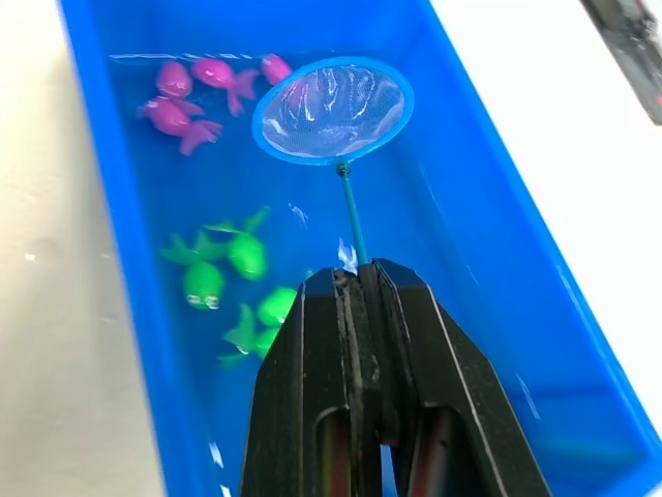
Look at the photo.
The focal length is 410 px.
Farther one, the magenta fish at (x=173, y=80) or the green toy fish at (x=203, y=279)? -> magenta fish
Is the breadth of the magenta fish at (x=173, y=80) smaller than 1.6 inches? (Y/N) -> Y
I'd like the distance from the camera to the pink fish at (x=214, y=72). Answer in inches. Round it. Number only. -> 9
